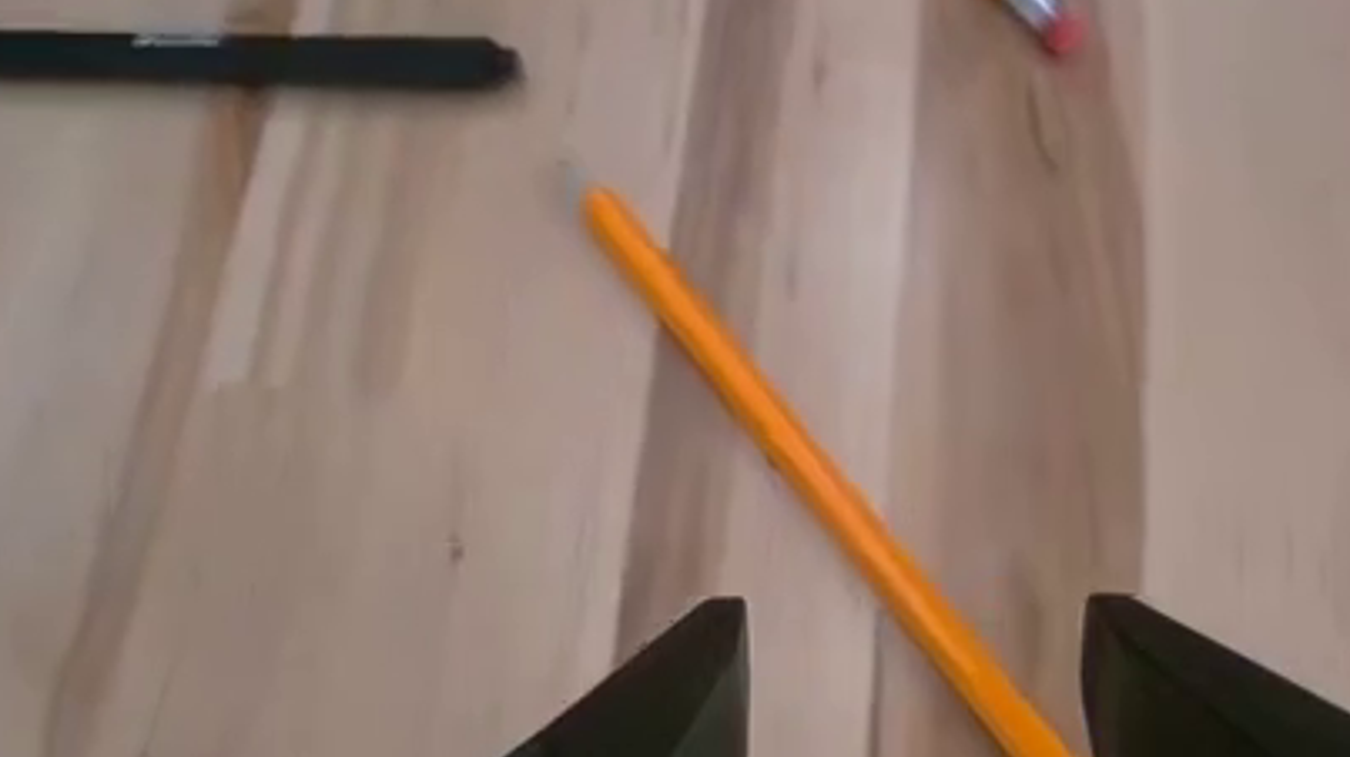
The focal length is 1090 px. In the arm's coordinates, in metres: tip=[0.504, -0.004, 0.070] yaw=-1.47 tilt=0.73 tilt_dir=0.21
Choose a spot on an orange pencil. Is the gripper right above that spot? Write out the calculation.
Orange pencil: pixel (842, 530)
Going straight down, the gripper lands at: (933, 718)
Error right in the picture ≈ -0.014 m
Error up in the picture ≈ 0.030 m
Picture right, in the arm's axes = (cos(yaw), sin(yaw)) = (cos(-1.47), sin(-1.47)) = (0.101, -0.995)
Picture up, in the arm's axes = (-sin(yaw), cos(yaw)) = (0.995, 0.101)
Move = error right · picture right + error up · picture up = -0.014 · (0.101, -0.995) + 0.030 · (0.995, 0.101) = (0.028, 0.017) m
New position = tip + move = (0.504, -0.004) + (0.028, 0.017) = (0.532, 0.013) m
Length of the move = √(0.028² + 0.017²) = 0.033 m
Lined up (within 0.02 m)? 0.033 ≥ 0.02, so no
